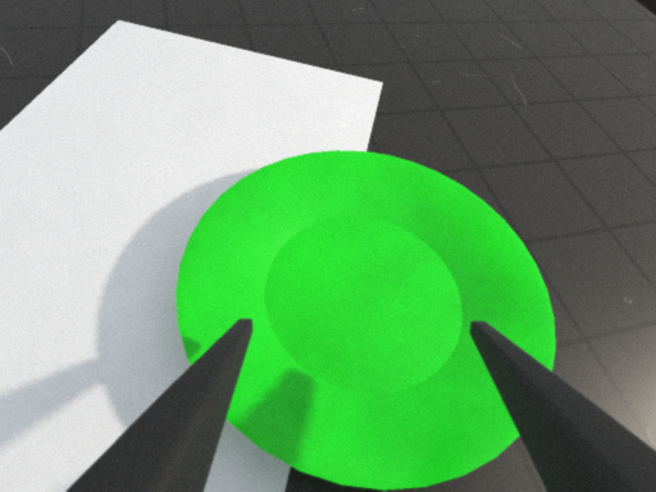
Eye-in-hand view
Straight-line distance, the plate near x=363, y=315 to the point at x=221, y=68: 20.7 centimetres.
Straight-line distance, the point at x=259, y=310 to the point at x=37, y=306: 9.4 centimetres.
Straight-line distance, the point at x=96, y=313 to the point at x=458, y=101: 26.8 centimetres.
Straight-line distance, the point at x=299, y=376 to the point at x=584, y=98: 31.6 centimetres.
